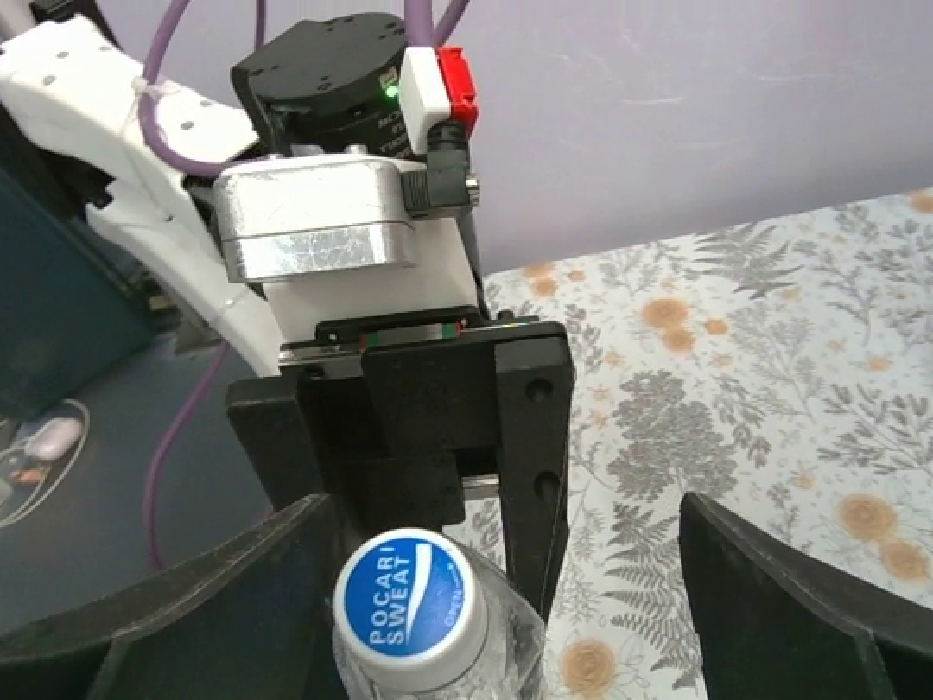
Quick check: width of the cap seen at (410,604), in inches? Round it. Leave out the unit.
1

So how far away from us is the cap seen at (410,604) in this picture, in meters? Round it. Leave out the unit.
0.14

